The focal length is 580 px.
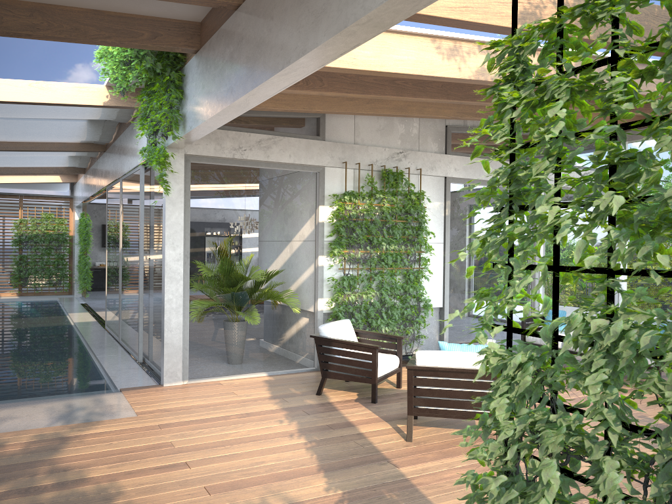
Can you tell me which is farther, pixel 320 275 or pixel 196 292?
pixel 320 275

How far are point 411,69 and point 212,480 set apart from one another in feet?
12.8

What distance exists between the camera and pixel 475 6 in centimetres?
408

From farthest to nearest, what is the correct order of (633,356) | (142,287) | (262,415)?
(142,287) → (262,415) → (633,356)

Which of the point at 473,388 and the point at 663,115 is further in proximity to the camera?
the point at 473,388

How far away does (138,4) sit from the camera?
4916mm

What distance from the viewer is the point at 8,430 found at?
499cm

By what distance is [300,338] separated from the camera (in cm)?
746

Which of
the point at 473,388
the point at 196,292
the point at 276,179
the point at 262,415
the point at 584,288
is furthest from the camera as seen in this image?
the point at 584,288

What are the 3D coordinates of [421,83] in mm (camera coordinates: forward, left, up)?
(6553, -964, 1903)

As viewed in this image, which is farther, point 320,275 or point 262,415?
point 320,275

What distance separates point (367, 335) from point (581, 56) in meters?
5.37

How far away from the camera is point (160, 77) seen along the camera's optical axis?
20.3 feet

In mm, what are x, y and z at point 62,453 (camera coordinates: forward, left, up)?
(4461, 2095, -1542)

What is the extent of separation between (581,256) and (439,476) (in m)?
2.78

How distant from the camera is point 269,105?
261 inches

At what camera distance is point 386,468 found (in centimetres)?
424

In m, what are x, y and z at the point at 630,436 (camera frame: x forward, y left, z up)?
(1.63, -0.82, -0.52)

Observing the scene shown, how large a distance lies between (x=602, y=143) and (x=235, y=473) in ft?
11.1

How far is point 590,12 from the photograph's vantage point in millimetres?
1756

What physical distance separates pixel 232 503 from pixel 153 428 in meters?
1.74

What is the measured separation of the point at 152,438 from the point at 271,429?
99cm

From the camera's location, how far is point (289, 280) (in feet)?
24.2
